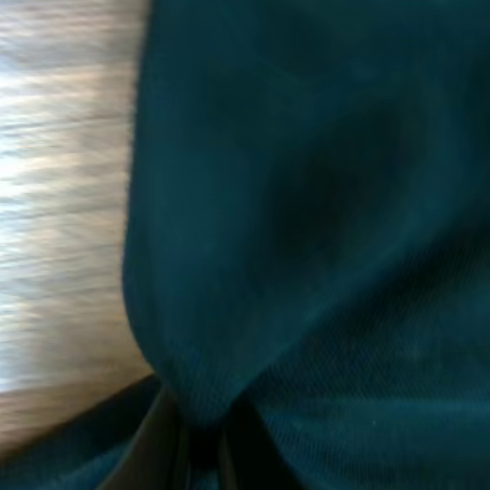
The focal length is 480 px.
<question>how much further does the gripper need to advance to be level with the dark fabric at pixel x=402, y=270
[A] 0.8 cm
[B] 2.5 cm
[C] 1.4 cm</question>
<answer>B</answer>
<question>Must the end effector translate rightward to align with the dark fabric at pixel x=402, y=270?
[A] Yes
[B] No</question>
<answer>A</answer>
